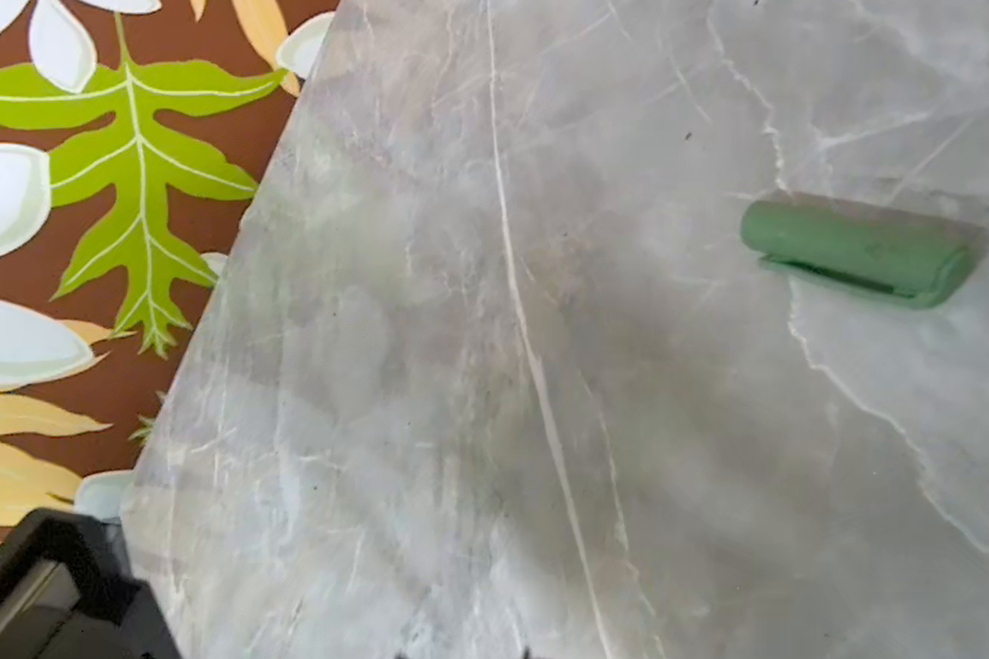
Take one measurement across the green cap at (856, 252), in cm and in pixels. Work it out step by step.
Physical span ≈ 5.6 cm
Endpoints: (741, 225), (964, 278)
Span in pixels = √((964 - 741)² + (278 - 225)²) = 229 px
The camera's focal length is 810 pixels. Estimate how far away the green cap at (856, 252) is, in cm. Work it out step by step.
Depth = focal length × physical span / span in pixels = 810 × 5.6 / 229 = 19.8 cm
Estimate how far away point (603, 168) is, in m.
0.301
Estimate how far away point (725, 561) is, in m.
0.212
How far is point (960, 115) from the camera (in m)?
0.201
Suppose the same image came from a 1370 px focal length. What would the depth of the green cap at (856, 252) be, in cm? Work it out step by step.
Depth = focal length × physical span / span in pixels = 1370 × 5.6 / 229 = 33.5 cm
